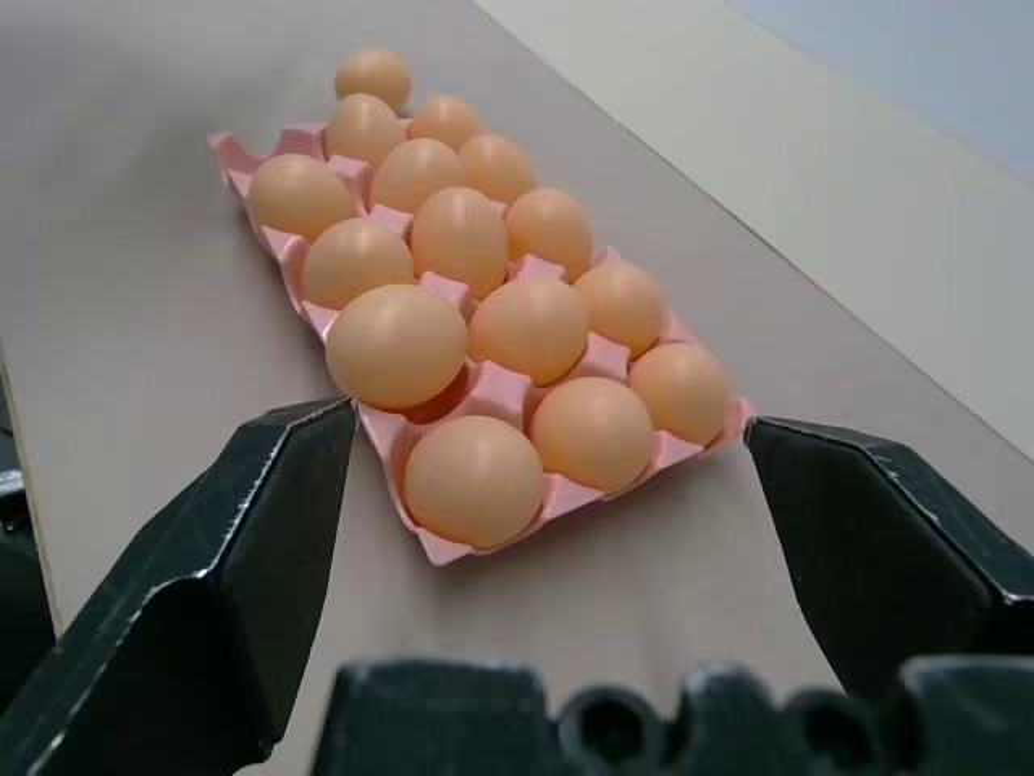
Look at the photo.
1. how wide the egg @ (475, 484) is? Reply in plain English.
Around 4.0 cm across.
